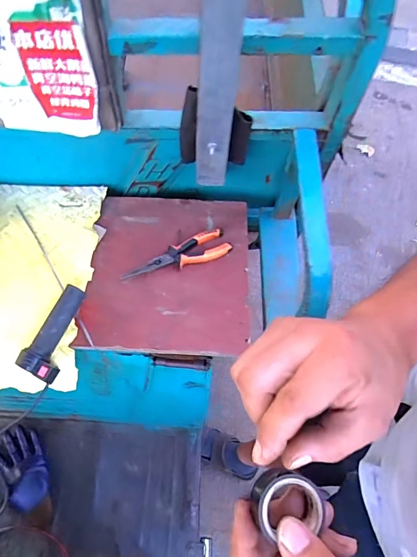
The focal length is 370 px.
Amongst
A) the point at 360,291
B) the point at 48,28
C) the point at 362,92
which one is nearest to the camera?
the point at 48,28

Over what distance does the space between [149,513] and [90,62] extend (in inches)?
34.15

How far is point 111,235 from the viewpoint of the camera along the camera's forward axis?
2.225ft

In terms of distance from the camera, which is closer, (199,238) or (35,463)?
(199,238)

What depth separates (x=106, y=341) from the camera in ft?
1.898

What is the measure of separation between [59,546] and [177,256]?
0.681m

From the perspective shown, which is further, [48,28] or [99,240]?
[99,240]

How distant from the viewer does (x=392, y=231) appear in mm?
1780

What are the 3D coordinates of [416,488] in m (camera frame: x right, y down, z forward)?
(0.192, 0.196, 0.359)

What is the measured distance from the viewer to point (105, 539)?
78.5 centimetres

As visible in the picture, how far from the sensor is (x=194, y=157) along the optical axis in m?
0.627

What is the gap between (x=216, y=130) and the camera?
55.7cm

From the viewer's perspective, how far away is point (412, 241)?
174.4cm

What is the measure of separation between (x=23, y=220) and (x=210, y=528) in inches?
40.49

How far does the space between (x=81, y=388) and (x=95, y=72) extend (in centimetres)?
53.2

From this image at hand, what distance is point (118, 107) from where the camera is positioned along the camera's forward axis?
0.554 meters

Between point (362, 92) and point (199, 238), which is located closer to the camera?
point (362, 92)

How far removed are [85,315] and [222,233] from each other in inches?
10.96

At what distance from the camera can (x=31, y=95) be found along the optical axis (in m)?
0.512

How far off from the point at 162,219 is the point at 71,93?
0.256 meters

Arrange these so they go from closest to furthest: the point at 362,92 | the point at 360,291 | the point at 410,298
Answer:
the point at 410,298
the point at 362,92
the point at 360,291

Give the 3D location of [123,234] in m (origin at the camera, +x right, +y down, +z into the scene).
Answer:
(-0.159, -0.080, 0.678)

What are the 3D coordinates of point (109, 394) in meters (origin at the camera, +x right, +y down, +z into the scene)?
(-0.196, 0.227, 0.715)
